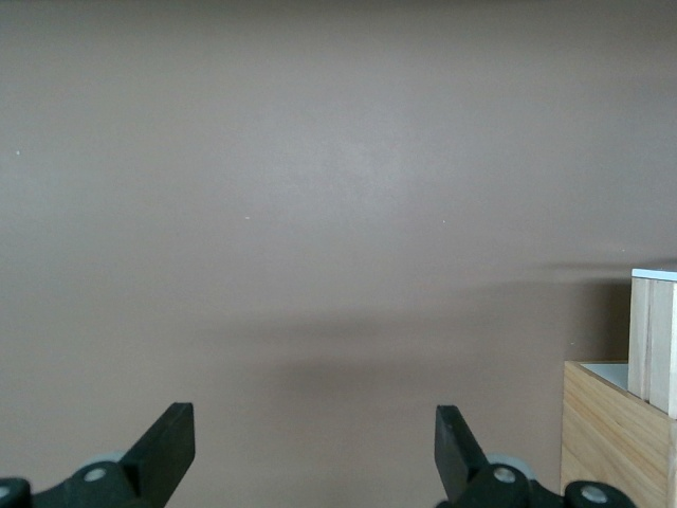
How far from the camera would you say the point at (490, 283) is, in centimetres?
57 centimeters
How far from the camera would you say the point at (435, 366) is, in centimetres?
58 centimeters
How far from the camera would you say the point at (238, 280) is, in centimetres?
58 centimeters
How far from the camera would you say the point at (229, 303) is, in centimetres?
58 centimeters
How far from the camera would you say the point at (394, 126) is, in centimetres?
56 centimeters
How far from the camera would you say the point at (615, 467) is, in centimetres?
47 centimeters
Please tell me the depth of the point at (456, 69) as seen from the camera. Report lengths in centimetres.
55 centimeters
